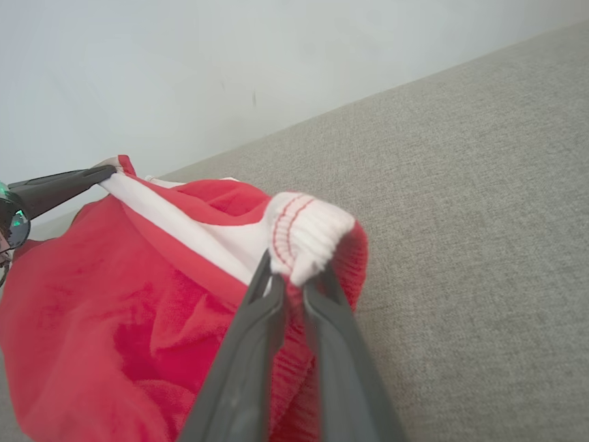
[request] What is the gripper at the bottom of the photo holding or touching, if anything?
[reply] The edge of a red and white cloth item.
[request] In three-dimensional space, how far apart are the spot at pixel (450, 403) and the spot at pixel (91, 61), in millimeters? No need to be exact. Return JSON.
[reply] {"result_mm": 606}
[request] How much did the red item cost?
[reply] Can't tell from the photo.
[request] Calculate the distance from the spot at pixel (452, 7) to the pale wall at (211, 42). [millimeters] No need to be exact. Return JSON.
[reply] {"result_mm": 312}
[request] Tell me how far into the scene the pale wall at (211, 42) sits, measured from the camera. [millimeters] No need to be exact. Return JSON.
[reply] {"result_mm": 472}
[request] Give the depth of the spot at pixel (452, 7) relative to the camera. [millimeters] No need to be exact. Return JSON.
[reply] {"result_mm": 413}
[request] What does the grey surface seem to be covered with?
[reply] It seems to be covered with a woven grey fabric.
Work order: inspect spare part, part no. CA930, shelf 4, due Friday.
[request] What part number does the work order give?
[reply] CA930
